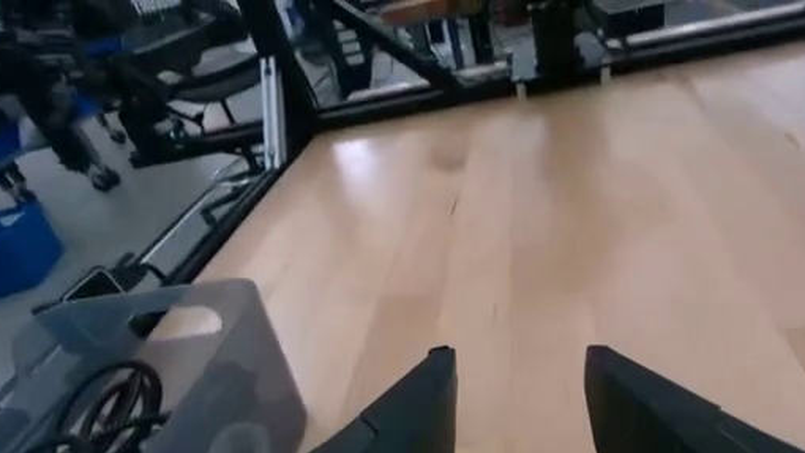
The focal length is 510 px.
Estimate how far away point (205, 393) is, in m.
0.196
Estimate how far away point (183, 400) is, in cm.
18.5
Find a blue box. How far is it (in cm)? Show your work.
Position in the image: (19, 250)
Edges: (2, 211), (23, 288)
Apparent span = sqrt((23 - 2)^2 + (288 - 211)^2) = 80 px
Real span ≈ 36.2 cm
Distance from the camera = focal length * real span / apparent span = 510 * 36.2 / 80 = 230.8 cm
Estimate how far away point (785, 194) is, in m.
0.357
